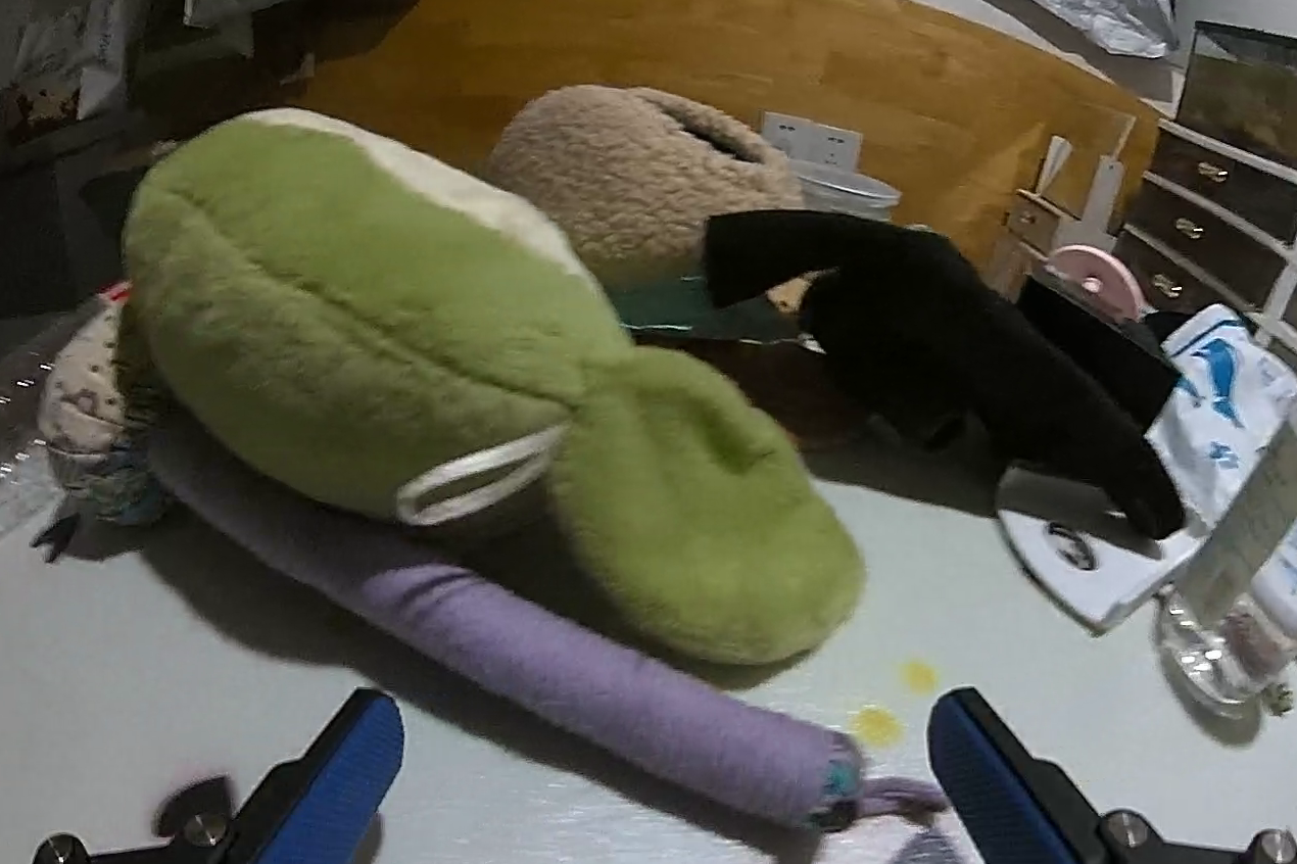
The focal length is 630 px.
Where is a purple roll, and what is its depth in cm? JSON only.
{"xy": [584, 685], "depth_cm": 13.7}
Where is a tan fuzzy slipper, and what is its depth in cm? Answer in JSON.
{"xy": [635, 170], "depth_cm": 23.6}
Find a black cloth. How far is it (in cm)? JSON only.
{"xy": [952, 348], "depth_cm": 23.0}
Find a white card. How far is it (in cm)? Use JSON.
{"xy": [1074, 558], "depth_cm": 23.1}
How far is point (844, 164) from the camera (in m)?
0.92
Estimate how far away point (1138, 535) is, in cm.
24.9
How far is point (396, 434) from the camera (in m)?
0.12
